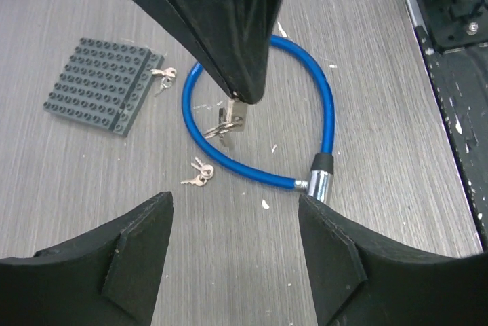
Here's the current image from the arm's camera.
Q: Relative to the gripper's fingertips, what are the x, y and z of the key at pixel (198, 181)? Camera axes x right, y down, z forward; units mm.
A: (-45, 3, 194)
